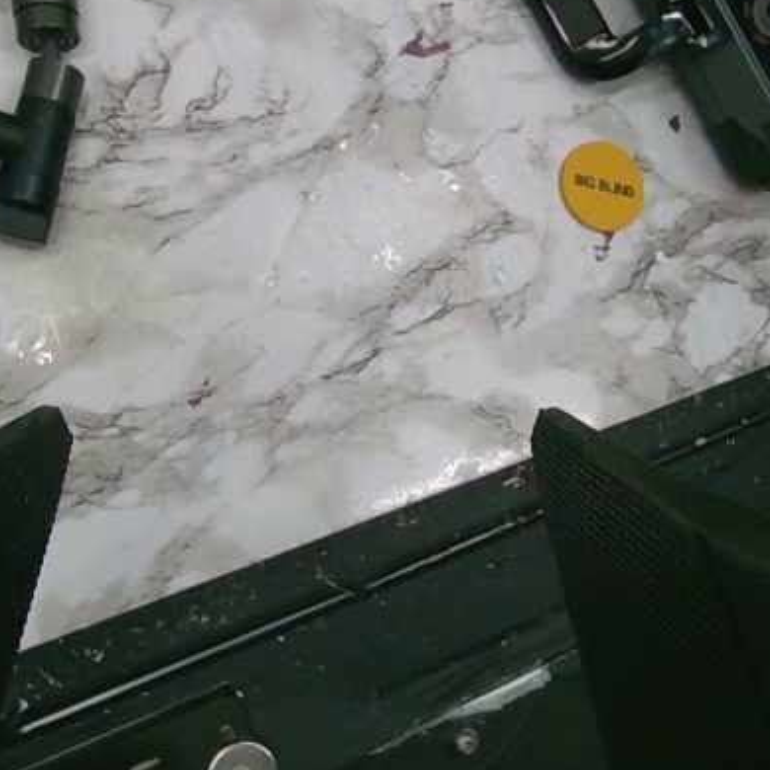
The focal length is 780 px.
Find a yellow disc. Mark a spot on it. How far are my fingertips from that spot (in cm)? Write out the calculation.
Where the fingertips would meet: pixel (299, 425), depth: about 14.9 cm
Yellow disc: pixel (601, 180), depth: about 39.8 cm
Ahead = object depth - fingertip depth = 39.8 - 14.9 = 24.9 cm
Right of the fingertips: about 14.4 cm
Down from the fingertips: about -9.4 cm
Distance = sqrt(ahead^2 + right^2 + down^2) = sqrt(24.9^2 + 14.4^2 + (-9.4)^2) = 30.3 cm
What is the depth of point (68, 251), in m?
0.330
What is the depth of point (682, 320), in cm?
40.3
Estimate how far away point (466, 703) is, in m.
0.345
